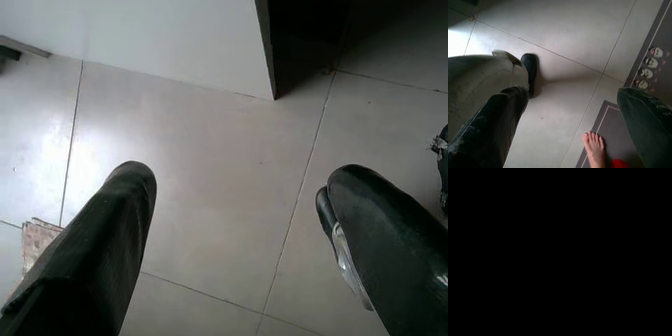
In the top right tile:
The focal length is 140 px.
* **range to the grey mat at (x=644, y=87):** 0.59 m.
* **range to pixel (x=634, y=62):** 0.61 m.
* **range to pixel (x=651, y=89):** 0.59 m.
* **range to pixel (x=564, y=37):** 0.59 m.
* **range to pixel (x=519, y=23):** 0.58 m.
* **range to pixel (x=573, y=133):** 0.67 m.
